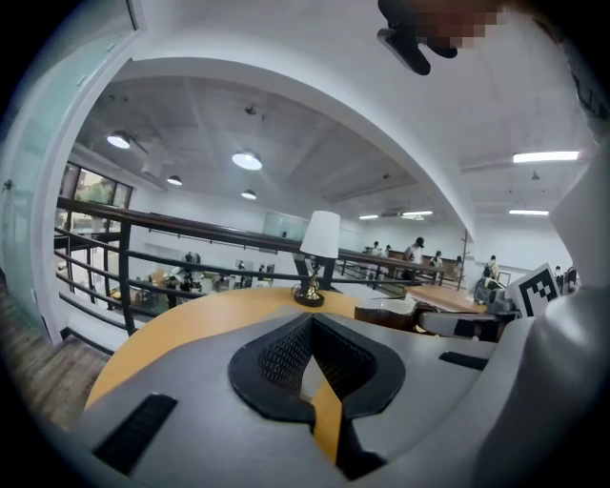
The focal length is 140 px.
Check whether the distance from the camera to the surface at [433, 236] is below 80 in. No.
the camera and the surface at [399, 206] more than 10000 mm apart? No.
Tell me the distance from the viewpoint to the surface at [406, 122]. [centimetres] 123 cm.
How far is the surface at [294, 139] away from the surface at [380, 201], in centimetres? 401 cm.
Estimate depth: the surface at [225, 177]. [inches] 184 in.
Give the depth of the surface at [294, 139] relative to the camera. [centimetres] 309 cm.
